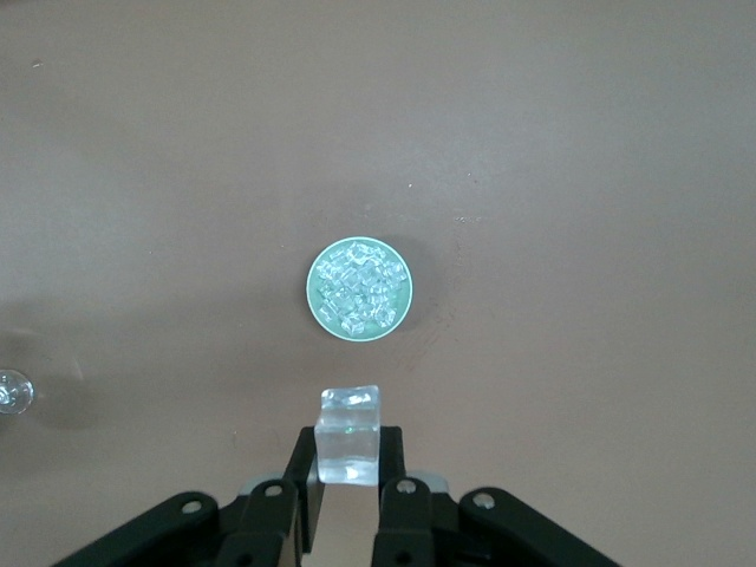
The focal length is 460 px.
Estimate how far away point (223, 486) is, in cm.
67.8
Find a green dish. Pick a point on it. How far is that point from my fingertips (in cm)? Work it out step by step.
Where the fingertips would meet: at (350, 451), depth ~ 16.4 cm
Green dish: at (359, 289), depth ~ 59.2 cm
Forward = object depth - fingertip depth = 59.2 - 16.4 = 42.8 cm
Right of the fingertips ~ -1.6 cm
Down from the fingertips ~ -5.4 cm
Distance = sqrt(forward**2 + right**2 + down**2) = sqrt(42.8**2 + (-1.6)**2 + (-5.4)**2) = 43.2 cm
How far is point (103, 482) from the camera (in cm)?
67.8
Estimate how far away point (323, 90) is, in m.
0.594
